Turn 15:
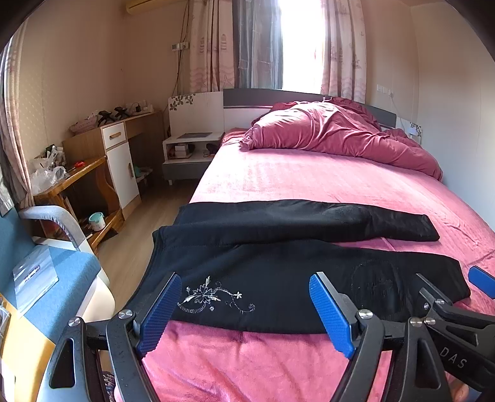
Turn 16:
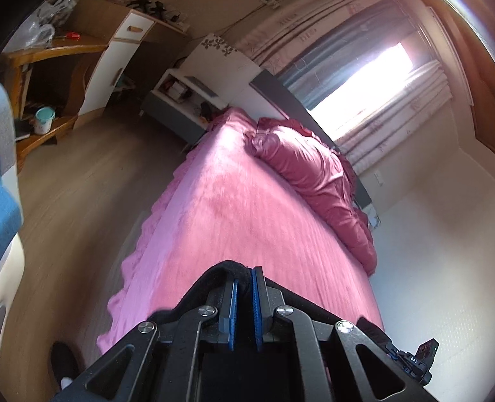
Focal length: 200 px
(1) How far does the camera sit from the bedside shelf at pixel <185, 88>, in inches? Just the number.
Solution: 48.5
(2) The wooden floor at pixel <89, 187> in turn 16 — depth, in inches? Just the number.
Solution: 26.5
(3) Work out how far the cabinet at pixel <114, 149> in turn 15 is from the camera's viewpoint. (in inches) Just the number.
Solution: 44.3
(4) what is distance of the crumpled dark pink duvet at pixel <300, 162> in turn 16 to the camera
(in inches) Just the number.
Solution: 39.8
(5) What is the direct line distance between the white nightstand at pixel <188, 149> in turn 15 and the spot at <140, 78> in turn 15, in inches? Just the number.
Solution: 41.5
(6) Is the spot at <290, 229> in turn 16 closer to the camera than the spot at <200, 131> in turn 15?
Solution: Yes.
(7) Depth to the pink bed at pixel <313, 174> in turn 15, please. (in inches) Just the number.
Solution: 31.4
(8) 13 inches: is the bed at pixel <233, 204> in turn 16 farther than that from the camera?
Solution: Yes.
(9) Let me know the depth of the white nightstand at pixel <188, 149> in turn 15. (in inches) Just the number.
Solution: 67.4
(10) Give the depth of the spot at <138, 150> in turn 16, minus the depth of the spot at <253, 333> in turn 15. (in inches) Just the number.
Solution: 32.2
